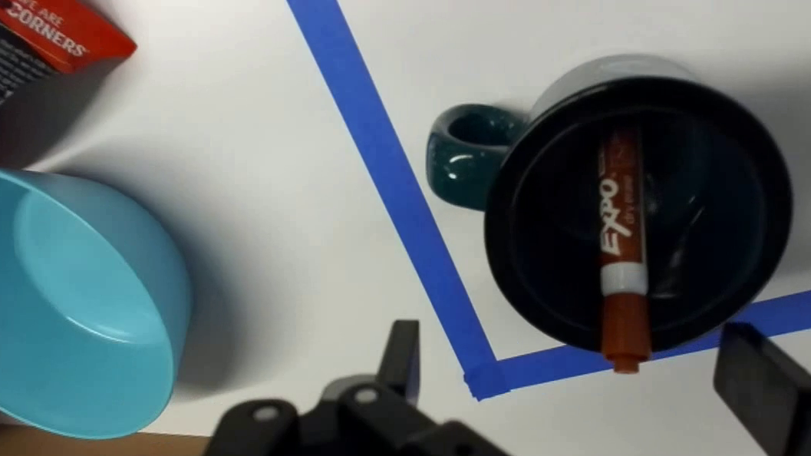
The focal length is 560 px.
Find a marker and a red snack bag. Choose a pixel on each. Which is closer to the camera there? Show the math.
Marker: pixel (624, 222), depth ≈ 21.6 cm
Red snack bag: pixel (80, 39), depth ≈ 27.4 cm
Depths: 21.6 < 27.4
Answer: marker
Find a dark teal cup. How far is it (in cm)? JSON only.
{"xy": [463, 165], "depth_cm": 21.1}
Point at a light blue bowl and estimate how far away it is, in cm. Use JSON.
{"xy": [102, 307], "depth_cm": 38.3}
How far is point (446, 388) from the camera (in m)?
0.370
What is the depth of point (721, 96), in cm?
17.4
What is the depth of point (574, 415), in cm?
36.3
